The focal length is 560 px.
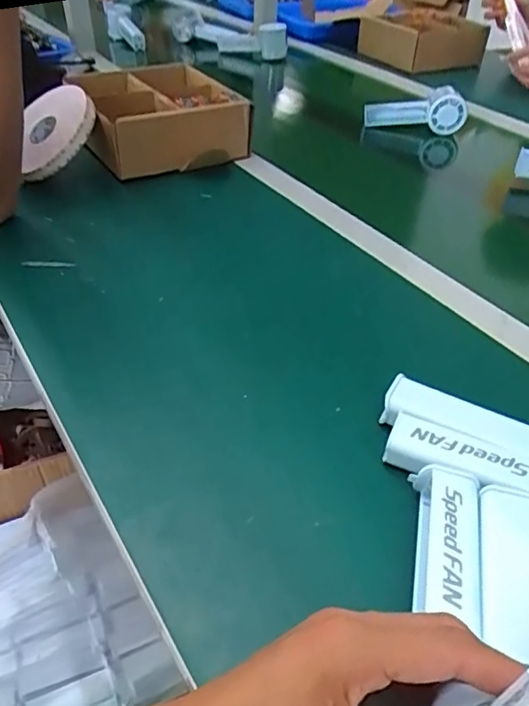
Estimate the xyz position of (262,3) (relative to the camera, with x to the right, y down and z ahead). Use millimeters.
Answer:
(-4, -797, 1271)

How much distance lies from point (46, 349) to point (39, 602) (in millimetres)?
346

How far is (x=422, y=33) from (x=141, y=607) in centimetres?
112.5

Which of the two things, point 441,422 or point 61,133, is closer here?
point 441,422

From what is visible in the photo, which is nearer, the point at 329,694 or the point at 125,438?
the point at 329,694

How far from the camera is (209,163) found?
0.74 m

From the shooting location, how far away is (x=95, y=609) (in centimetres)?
70.6

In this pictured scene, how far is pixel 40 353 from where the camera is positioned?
829mm

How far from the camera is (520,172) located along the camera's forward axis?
730mm

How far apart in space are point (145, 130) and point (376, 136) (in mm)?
411

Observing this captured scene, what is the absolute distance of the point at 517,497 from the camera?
333 millimetres

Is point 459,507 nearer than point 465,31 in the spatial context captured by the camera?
Yes

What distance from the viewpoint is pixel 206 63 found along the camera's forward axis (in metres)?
1.19

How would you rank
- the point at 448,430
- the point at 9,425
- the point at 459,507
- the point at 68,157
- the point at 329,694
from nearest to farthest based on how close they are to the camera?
the point at 329,694 → the point at 459,507 → the point at 448,430 → the point at 68,157 → the point at 9,425

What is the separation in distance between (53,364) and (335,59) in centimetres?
96.0

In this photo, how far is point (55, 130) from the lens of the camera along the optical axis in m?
0.70

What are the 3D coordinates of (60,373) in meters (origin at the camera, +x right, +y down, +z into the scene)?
(-0.320, 0.032, 0.870)

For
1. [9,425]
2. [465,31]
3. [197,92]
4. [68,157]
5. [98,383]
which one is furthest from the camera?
[9,425]

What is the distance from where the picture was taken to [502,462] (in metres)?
0.35

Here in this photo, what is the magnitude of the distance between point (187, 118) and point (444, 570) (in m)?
0.61

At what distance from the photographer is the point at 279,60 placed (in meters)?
1.21

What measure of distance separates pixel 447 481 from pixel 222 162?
55.9 centimetres

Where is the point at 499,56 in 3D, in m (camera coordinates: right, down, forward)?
(0.500, -0.630, 1.183)
